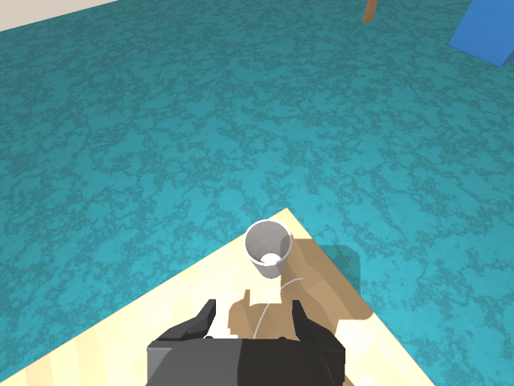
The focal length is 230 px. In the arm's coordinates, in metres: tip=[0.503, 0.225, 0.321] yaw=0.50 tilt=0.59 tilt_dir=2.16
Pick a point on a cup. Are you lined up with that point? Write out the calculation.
Cup: at (268, 246)
Going straight down, the gripper lands at: (269, 327)
Error right in the picture ≈ -0.003 m
Error up in the picture ≈ 0.121 m
Picture right, in the arm's axes = (cos(yaw), sin(yaw)) = (cos(0.50), sin(0.50)) = (0.878, 0.479)
Picture up, in the arm's axes = (-sin(yaw), cos(yaw)) = (-0.479, 0.878)
Move = error right × picture right + error up × picture up = -0.003 × (0.878, 0.479) + 0.121 × (-0.479, 0.878) = (-0.061, 0.105) m
Target = tip + move = (0.503, 0.225) + (-0.061, 0.105) = (0.442, 0.330) m
Distance to move = √((-0.061)² + 0.105²) = 0.121 m
Lined up (within 0.02 m)? 0.121 ≥ 0.02, so no
